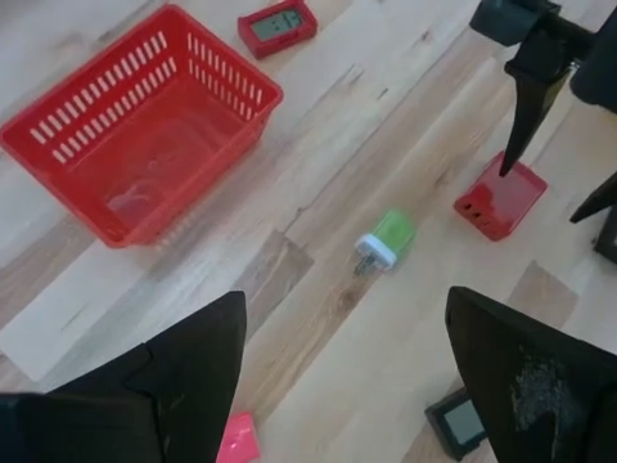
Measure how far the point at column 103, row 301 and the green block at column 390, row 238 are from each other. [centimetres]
It comes to 20.7 centimetres.
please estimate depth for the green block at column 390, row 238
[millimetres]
295 millimetres or so.
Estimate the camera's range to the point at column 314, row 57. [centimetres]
Around 37.1 centimetres.
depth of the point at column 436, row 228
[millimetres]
That's 332 millimetres.
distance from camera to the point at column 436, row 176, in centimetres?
Roughly 34.6 centimetres from the viewpoint.
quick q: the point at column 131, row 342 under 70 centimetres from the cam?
yes
